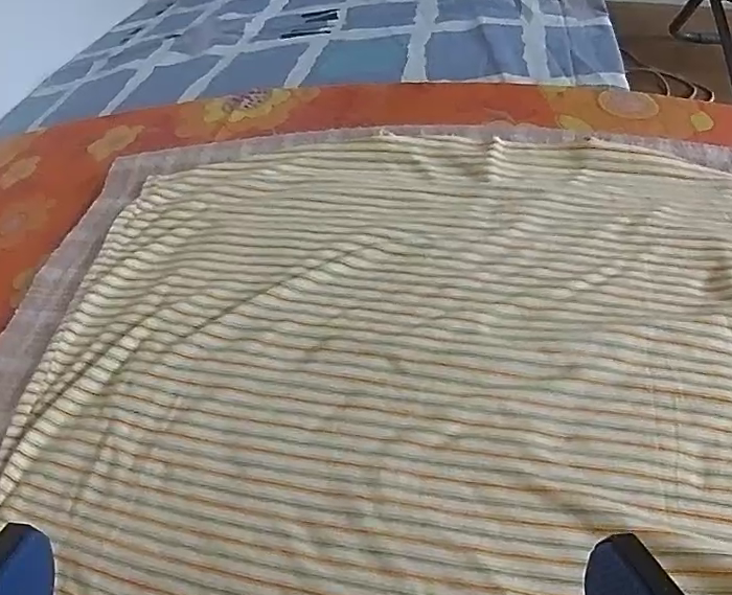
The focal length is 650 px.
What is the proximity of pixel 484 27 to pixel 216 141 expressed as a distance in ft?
1.324

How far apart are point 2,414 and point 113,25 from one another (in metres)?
1.157

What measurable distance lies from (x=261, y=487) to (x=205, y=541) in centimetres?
4.1

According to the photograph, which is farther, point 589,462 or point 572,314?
point 572,314

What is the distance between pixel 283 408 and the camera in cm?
35.9

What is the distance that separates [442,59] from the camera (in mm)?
740

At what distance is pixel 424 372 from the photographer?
0.360 metres

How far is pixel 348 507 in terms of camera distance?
12.06 inches

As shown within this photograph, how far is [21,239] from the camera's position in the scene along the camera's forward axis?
0.579 metres

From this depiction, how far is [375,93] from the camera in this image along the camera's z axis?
65.1 cm

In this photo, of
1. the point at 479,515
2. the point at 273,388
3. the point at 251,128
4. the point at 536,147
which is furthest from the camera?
the point at 251,128

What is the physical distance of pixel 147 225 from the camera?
51.1cm

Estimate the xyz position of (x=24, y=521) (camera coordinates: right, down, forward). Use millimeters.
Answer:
(-199, 130, 323)

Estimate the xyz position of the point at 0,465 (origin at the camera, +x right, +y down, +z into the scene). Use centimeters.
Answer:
(-23.2, 10.5, 35.3)

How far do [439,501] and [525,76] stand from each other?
52.2cm

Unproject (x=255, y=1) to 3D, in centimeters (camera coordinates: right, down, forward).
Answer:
(-19.3, -54.9, 108.8)

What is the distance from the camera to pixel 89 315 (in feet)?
1.457

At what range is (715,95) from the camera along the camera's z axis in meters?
1.181

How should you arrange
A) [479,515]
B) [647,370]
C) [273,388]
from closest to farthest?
[479,515]
[647,370]
[273,388]

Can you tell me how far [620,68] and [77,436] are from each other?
65.2 centimetres

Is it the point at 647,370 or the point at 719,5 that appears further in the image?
the point at 719,5

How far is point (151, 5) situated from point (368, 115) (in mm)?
971

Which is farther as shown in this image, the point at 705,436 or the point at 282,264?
the point at 282,264
